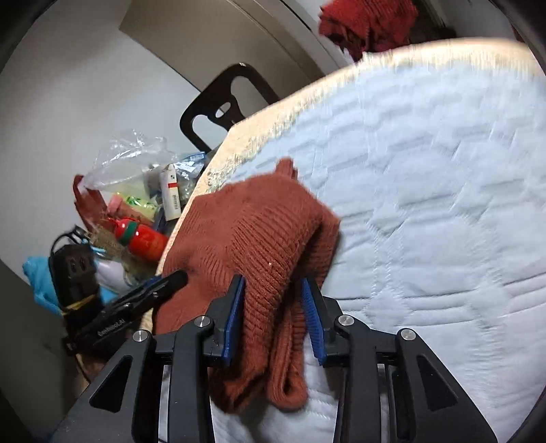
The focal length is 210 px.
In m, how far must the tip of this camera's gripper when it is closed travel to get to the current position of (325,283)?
0.03

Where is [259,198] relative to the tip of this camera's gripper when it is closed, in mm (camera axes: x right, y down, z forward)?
(-10, -59, 23)

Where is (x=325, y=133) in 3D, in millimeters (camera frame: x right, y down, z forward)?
(63, -114, 225)

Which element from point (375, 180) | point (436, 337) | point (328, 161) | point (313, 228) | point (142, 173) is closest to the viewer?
point (436, 337)

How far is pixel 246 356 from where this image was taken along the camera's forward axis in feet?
0.30

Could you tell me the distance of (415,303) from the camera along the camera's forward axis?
86mm

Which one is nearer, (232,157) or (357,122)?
(357,122)

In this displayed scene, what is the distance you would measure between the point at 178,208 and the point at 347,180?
0.44 m

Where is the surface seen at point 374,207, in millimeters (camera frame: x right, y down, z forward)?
(72, -16, 133)

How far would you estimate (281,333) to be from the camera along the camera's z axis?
108 millimetres

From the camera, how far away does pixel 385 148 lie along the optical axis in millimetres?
151

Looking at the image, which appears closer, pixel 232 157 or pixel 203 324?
pixel 203 324

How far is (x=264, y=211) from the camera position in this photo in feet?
0.45

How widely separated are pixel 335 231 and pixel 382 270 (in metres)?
0.04

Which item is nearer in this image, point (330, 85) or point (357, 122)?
point (357, 122)

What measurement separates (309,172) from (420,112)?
13.3 cm

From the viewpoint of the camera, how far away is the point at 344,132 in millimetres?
201

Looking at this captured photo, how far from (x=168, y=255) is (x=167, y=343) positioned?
0.585 ft

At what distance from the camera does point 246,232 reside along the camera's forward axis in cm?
13.7

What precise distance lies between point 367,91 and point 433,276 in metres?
0.25

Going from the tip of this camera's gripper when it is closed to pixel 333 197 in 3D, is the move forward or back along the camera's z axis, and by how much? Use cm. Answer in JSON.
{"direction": "forward", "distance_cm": 3.6}

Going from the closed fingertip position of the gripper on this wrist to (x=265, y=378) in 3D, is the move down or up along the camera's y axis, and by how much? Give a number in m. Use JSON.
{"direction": "down", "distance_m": 0.045}

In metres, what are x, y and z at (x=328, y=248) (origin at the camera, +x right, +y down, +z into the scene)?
(0.036, 0.012, 0.130)

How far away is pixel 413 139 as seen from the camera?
13.3cm

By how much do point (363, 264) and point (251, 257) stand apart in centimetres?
6.8

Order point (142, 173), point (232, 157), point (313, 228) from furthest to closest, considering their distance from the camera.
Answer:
point (142, 173), point (232, 157), point (313, 228)

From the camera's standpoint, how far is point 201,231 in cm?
21.2
